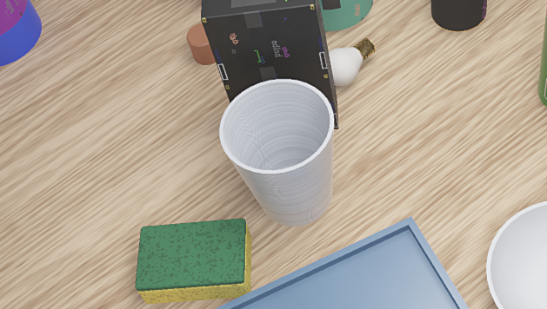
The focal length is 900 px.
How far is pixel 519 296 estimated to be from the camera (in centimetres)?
69.6

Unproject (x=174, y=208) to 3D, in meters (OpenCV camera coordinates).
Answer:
(-0.089, 0.049, 0.805)

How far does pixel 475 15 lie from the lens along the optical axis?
0.84 metres

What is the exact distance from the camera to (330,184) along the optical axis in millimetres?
756

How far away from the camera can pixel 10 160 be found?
2.850 ft

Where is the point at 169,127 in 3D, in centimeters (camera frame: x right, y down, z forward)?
(-10.0, -2.6, 85.8)

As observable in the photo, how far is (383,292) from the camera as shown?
72.2cm

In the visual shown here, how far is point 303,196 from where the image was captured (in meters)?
0.72

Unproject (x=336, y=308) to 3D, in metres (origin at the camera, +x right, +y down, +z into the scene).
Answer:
(0.051, 0.124, 0.721)

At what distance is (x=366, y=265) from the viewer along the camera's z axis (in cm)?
73.8

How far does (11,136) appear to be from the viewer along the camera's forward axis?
0.89 metres

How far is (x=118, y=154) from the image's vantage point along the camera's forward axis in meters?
0.85
